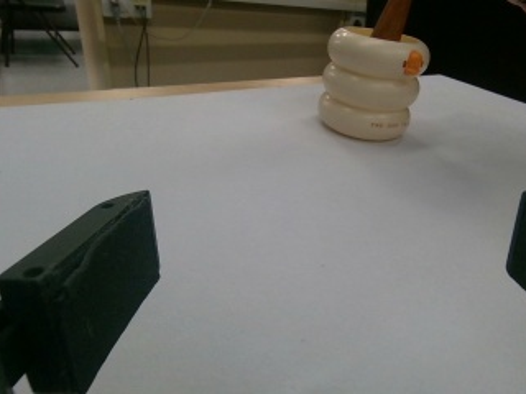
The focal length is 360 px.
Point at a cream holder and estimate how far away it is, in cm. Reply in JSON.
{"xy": [370, 81], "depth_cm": 34.2}
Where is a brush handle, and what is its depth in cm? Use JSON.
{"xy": [390, 28], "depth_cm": 34.7}
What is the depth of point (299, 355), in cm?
15.8
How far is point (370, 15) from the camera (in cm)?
153.8
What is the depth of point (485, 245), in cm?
24.4
